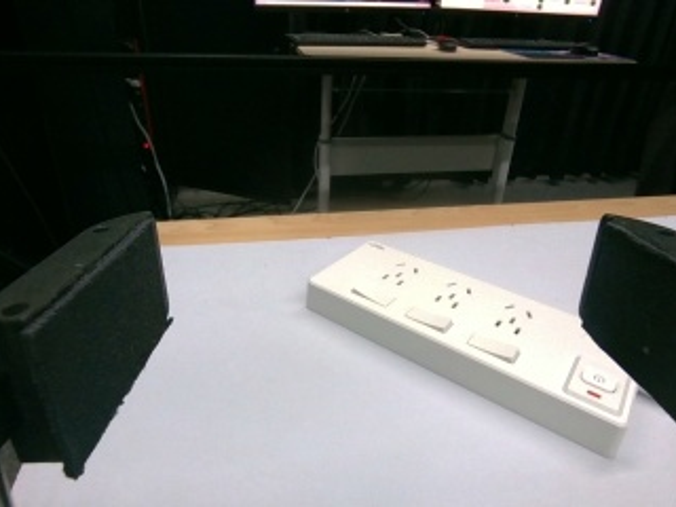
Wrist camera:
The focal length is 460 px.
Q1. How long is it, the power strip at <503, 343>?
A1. 21.2 centimetres

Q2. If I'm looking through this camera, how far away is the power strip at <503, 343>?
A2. 28.5 centimetres

